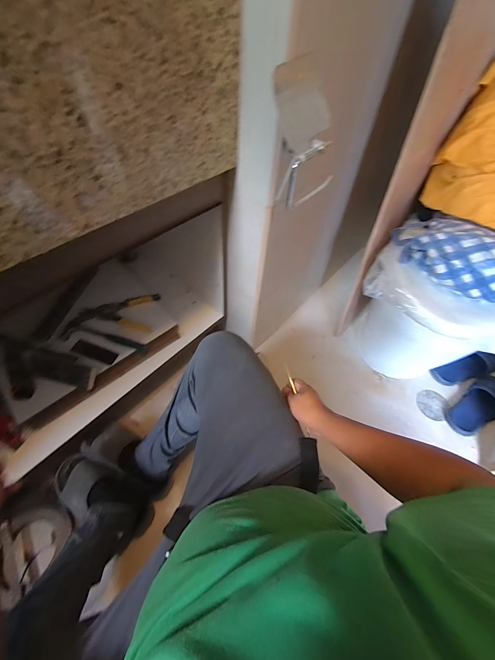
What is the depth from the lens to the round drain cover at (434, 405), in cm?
96.1
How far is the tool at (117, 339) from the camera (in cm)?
83.6
